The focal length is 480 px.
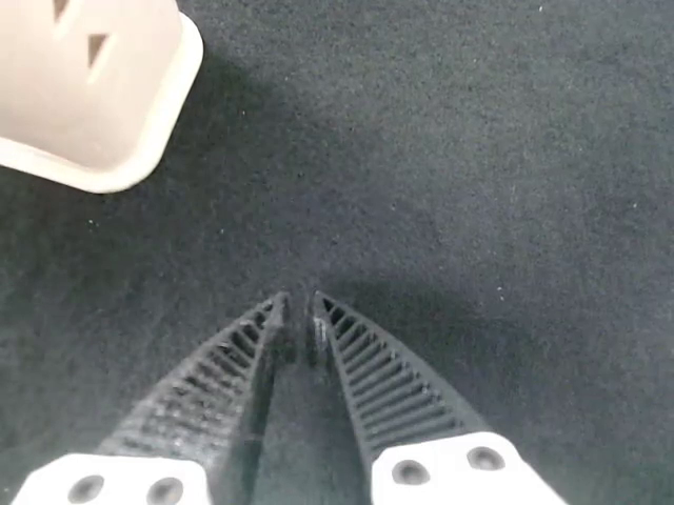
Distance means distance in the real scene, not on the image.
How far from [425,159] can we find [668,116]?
0.279ft

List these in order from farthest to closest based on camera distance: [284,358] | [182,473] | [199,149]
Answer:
[199,149] > [284,358] > [182,473]

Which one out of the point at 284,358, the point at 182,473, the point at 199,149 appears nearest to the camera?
the point at 182,473

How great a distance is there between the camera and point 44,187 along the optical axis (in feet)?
0.503

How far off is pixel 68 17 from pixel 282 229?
0.077m

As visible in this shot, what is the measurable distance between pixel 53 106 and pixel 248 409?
0.271 ft

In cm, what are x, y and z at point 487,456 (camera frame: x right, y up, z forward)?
(2.6, -3.5, 8.0)

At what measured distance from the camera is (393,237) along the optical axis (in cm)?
15.0

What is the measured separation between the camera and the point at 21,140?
13.0 centimetres

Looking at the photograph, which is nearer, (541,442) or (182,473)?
(182,473)

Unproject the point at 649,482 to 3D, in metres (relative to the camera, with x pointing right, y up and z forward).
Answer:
(0.089, -0.066, 0.133)

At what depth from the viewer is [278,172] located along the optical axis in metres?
0.155

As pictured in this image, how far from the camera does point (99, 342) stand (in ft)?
0.462

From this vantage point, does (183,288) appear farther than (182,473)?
Yes

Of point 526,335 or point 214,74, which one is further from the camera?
point 214,74

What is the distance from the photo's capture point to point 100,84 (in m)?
0.120

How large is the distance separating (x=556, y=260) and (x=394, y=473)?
0.099 meters

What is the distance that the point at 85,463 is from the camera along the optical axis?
75 mm

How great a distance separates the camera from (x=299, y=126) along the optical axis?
16.0 cm

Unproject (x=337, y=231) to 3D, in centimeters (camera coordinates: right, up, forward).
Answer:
(0.2, 0.4, 15.0)

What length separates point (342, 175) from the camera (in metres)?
0.155

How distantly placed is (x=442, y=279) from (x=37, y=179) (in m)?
0.132

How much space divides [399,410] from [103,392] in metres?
0.091
